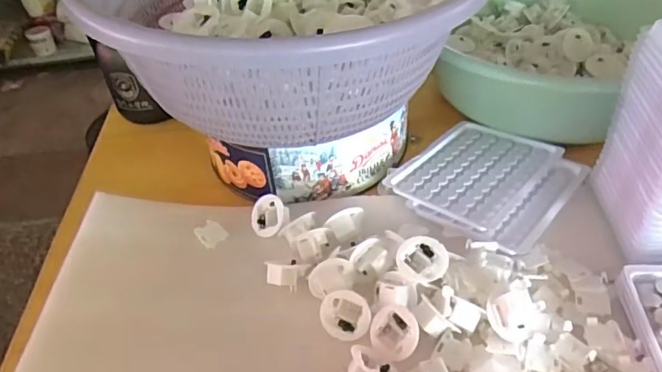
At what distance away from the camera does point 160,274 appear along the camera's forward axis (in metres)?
0.38

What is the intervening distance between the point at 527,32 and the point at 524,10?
4.0cm

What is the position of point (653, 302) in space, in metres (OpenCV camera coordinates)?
(0.192, 0.069, 0.317)

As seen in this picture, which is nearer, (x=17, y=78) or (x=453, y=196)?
(x=453, y=196)

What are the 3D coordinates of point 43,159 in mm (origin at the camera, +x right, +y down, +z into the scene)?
(-908, -82, 1678)

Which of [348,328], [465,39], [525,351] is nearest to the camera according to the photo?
[525,351]

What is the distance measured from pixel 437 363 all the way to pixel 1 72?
2.16m

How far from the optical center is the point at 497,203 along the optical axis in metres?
0.40

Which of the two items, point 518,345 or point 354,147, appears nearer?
point 518,345

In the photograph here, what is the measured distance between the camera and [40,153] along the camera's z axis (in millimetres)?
1677

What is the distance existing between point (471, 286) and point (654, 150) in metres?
0.14

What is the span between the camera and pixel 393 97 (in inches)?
14.40

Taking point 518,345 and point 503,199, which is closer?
point 518,345

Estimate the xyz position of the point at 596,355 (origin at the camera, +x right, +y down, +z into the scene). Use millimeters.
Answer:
(153, 98, 306)

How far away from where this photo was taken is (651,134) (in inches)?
12.96

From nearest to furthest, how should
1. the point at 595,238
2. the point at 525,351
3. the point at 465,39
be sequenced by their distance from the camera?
the point at 525,351 → the point at 595,238 → the point at 465,39

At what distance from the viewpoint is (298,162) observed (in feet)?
1.37

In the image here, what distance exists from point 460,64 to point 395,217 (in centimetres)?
14.1

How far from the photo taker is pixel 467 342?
324 millimetres

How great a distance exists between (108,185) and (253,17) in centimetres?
27.3

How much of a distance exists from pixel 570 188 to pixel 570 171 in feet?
0.08

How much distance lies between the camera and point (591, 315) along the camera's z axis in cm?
33.0

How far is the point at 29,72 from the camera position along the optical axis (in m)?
2.03
